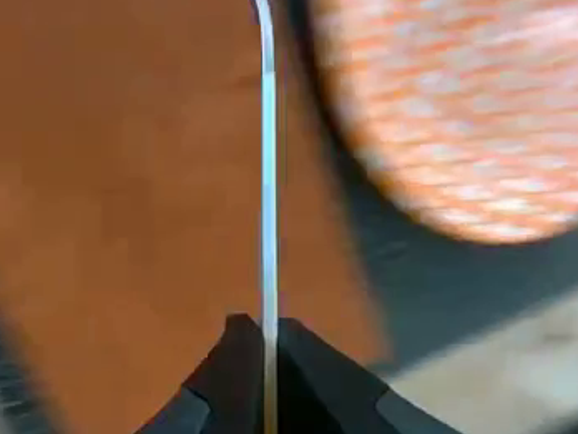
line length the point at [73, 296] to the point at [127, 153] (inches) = 2
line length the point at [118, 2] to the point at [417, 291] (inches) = 7
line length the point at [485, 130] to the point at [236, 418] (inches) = 8
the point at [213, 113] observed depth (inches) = 7
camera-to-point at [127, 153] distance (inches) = 6
